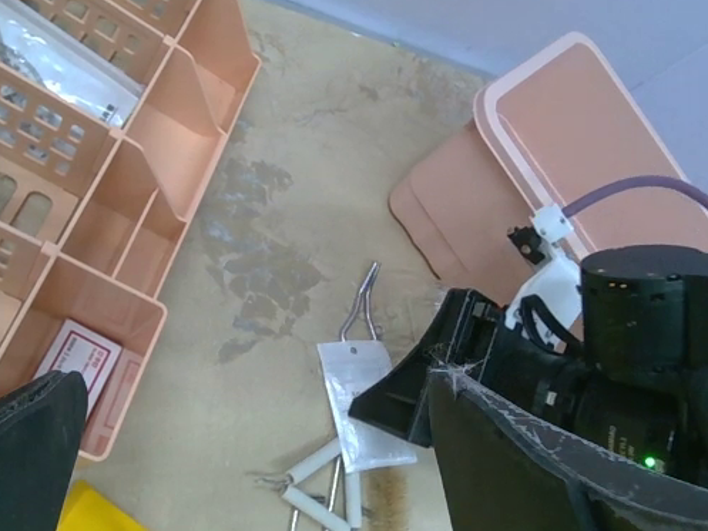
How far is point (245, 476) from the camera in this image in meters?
0.393

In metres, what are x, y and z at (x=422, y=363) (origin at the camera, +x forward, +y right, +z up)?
(0.399, 0.042, -0.063)

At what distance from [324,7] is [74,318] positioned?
0.420 metres

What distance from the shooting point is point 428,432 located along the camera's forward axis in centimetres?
38.0

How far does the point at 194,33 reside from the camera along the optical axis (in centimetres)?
45.7

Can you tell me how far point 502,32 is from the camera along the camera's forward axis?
0.700m

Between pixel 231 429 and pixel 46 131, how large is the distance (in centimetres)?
21.8

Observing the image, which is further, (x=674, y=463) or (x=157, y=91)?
(x=157, y=91)

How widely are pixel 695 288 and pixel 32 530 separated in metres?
0.271

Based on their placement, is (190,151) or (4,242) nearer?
(4,242)

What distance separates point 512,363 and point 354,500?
14.9 centimetres

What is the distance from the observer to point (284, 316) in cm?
45.3

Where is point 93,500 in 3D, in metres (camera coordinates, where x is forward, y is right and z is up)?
(0.321, -0.145, -0.130)

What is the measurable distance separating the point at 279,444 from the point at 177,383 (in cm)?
8.4

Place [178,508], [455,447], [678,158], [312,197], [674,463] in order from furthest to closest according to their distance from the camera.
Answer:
1. [678,158]
2. [312,197]
3. [178,508]
4. [674,463]
5. [455,447]

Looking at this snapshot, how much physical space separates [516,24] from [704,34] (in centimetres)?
24.6

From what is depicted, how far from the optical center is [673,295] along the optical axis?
11.09 inches

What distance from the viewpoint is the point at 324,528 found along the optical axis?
1.351 feet

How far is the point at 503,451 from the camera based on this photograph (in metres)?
0.102

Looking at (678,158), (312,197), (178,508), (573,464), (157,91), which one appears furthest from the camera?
(678,158)

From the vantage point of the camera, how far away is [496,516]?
0.344 feet

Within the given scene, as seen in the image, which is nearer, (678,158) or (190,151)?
(190,151)

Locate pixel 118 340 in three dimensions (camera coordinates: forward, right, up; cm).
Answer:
(35.7, -14.3, -4.6)
